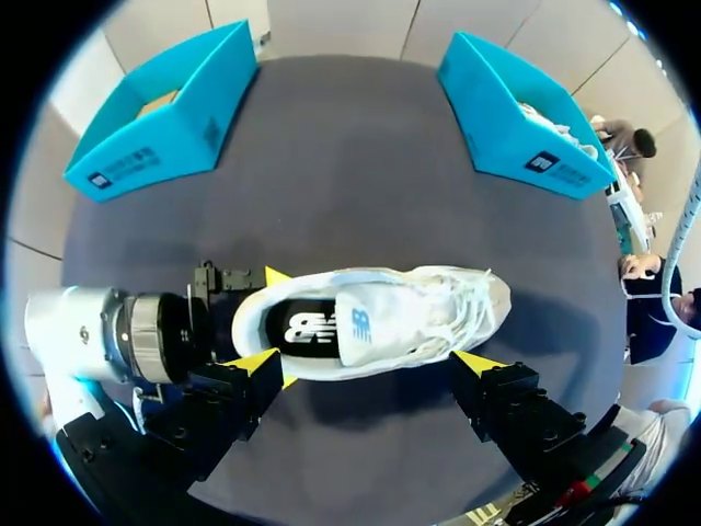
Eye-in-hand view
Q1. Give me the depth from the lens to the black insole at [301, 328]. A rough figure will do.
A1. 21 centimetres

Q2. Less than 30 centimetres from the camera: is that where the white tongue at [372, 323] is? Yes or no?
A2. Yes

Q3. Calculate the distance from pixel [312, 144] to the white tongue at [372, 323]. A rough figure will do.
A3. 27 centimetres

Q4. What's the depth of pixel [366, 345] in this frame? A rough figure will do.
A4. 17 centimetres

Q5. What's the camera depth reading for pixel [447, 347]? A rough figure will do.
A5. 18 centimetres

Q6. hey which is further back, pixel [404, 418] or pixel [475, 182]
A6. Pixel [475, 182]

